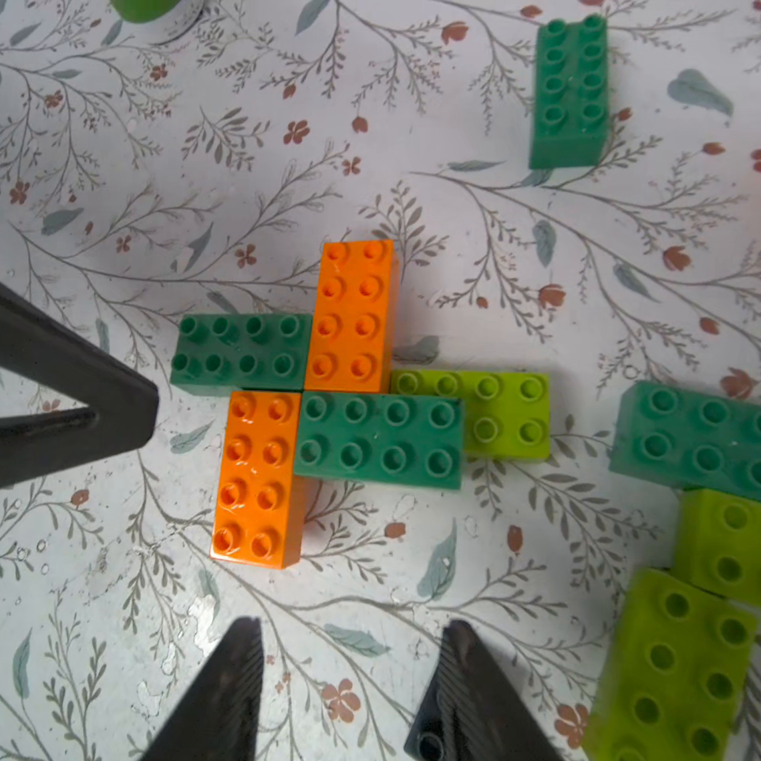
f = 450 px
**Question:** With col = 1 - int(2 * x / width), which index would the green brick seen at column 691, row 441 get, column 0 or column 1?
**Answer:** Column 0.

**Question:** In standard pixel coordinates, does the green brick seen at column 691, row 441 have a larger x-coordinate than the lime brick seen at column 504, row 399?
**Answer:** Yes.

**Question:** Suppose the right side of the image were blacked out. Would the lime brick seen at column 504, row 399 be hidden?
**Answer:** Yes.

